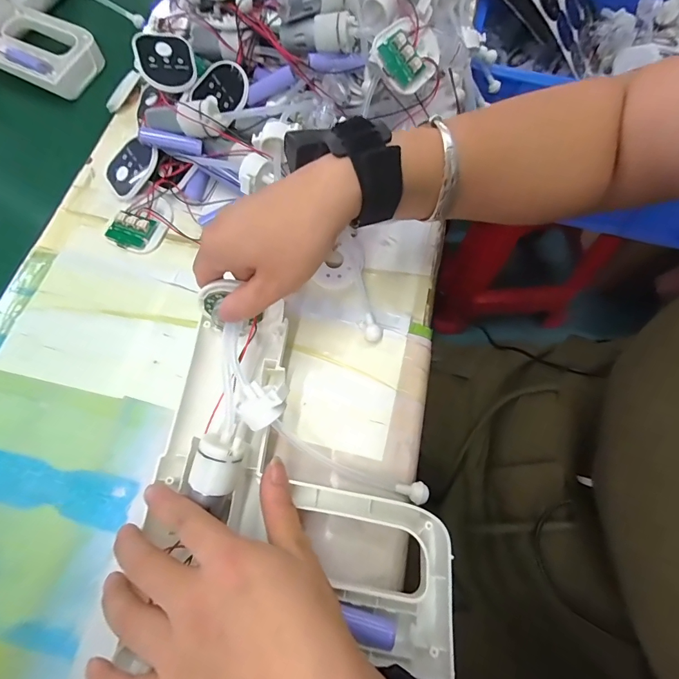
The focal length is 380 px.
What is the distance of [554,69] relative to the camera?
0.574 m

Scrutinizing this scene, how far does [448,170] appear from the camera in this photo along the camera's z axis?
21.9cm

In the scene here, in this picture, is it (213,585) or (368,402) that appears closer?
(213,585)

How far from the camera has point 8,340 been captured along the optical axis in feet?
0.960

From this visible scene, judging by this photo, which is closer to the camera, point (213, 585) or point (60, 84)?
point (213, 585)

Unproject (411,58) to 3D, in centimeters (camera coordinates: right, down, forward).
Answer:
(5.8, -22.3, 30.4)

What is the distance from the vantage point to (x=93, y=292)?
0.312 m

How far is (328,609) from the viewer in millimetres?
180

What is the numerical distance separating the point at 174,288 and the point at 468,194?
0.774 feet

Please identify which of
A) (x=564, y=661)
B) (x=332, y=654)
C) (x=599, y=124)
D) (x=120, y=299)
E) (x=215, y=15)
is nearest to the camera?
(x=332, y=654)

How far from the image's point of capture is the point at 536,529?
0.965 ft

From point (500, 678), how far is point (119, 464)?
0.429 m

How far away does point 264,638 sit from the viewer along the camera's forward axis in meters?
0.167

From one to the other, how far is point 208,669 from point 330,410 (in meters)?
0.155

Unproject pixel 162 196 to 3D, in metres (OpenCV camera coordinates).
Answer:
(-0.159, -0.129, 0.344)

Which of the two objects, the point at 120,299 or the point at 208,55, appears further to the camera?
the point at 208,55

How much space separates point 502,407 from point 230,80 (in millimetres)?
390

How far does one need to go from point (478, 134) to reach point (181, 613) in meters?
0.307

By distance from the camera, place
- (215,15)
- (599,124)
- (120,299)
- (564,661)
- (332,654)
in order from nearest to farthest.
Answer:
(332,654) < (599,124) < (120,299) < (215,15) < (564,661)

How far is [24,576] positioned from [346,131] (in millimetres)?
332

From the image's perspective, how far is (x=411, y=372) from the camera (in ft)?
0.952

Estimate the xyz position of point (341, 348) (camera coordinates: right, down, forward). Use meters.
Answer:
(0.002, 0.007, 0.297)

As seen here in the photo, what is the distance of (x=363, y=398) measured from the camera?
284 millimetres
